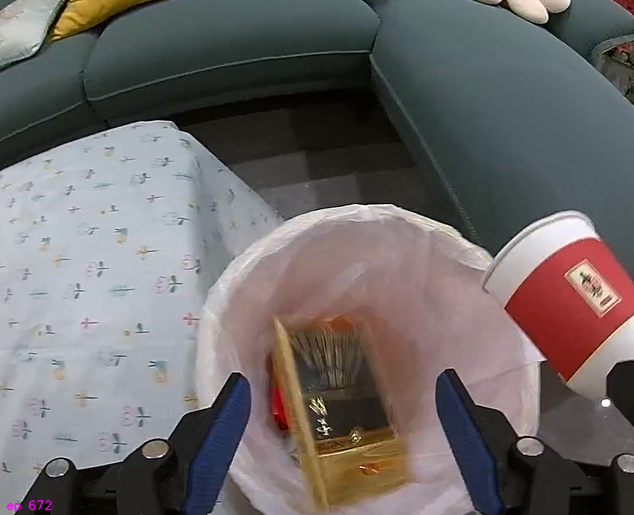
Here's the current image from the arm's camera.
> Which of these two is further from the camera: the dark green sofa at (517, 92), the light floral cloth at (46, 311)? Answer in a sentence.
Comparing how far the dark green sofa at (517, 92) and the light floral cloth at (46, 311) are from the camera, the farther is the dark green sofa.
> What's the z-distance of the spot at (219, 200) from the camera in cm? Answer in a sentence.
The spot at (219, 200) sits 42.0 cm from the camera.
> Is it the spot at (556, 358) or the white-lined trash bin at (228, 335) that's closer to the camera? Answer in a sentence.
Of the spot at (556, 358) and the white-lined trash bin at (228, 335), the shallower in depth is the spot at (556, 358).
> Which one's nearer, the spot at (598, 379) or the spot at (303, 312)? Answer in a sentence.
Looking at the spot at (598, 379) and the spot at (303, 312), the camera sits closer to the spot at (598, 379).
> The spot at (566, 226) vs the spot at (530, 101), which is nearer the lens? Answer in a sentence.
Comparing the spot at (566, 226) and the spot at (530, 101), the smaller distance from the camera belongs to the spot at (566, 226).
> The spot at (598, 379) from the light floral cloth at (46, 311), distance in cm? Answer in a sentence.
distance from the spot at (598, 379) to the light floral cloth at (46, 311) is roughly 39.1 cm
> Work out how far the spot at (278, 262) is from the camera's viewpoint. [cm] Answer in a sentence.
The camera sees the spot at (278, 262) at a depth of 28.6 cm.
